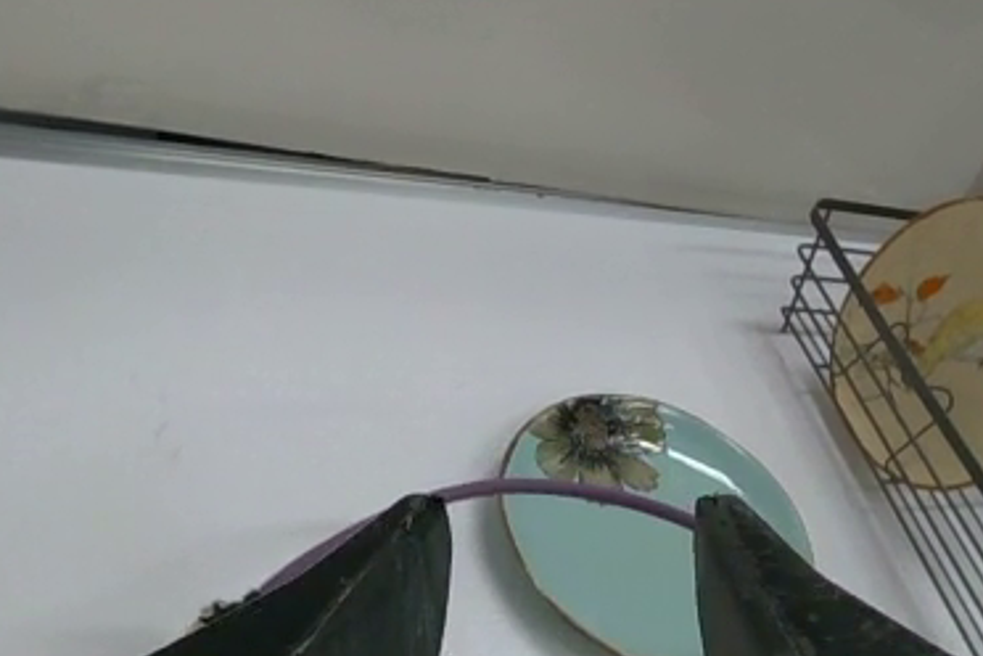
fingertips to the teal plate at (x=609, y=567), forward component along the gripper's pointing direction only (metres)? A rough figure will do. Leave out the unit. 0.21
